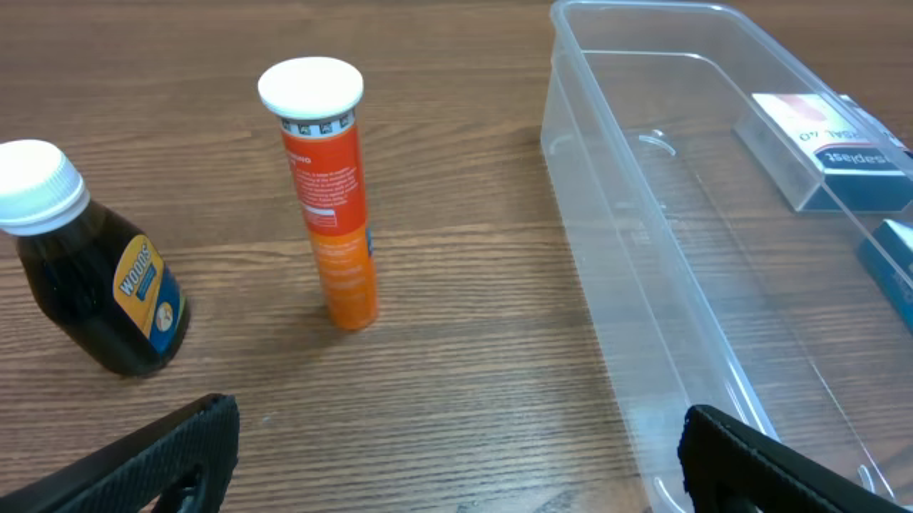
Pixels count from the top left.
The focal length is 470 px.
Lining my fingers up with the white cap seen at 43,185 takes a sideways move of 5.5 inches left.
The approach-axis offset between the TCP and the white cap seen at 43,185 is 3.1 inches.
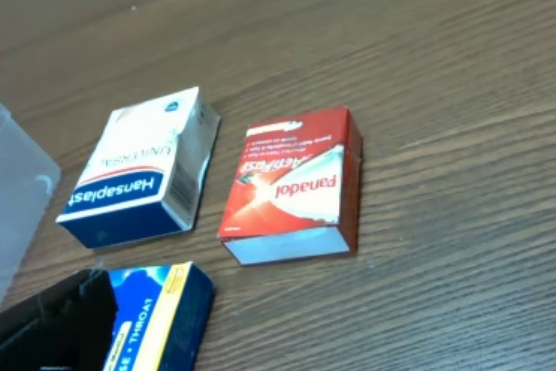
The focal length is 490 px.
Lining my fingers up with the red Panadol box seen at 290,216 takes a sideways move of 1.0 inches left.
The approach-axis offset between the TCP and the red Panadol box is 5.5 inches.
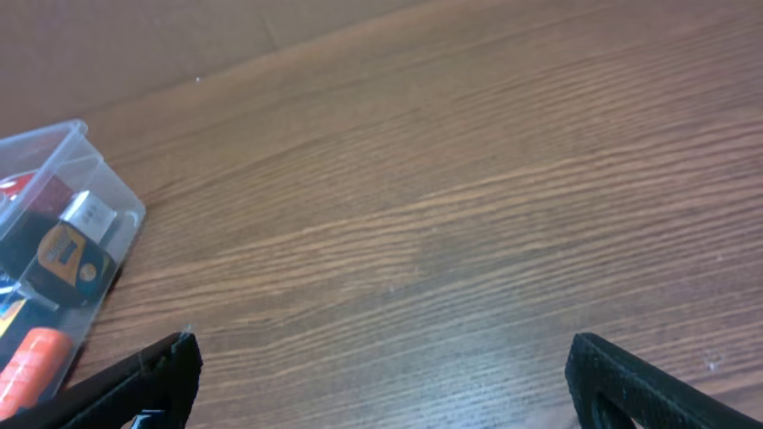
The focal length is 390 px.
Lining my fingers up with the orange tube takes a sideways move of 9.2 inches left.
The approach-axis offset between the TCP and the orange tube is 4.5 inches.
